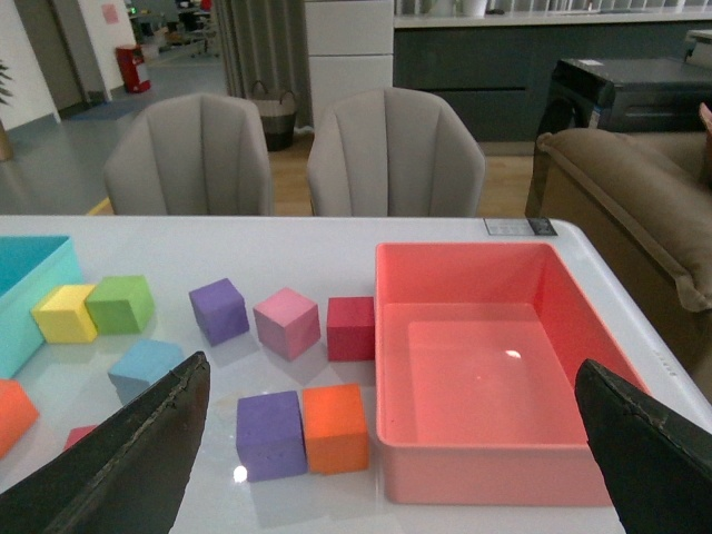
### How far from the pink bin at (x=490, y=480) is the purple cube at (x=269, y=435)? Reply in plain English.
Between the purple cube and the pink bin, the distance is 204 millimeters.

### What width must the gripper clear to close on the purple cube? Reply in plain English.
The purple cube measures 62 millimeters across.

### For this image, determine the depth of the purple cube. Reply in plain English.
Seen from the camera, the purple cube lies at a depth of 418 millimeters.

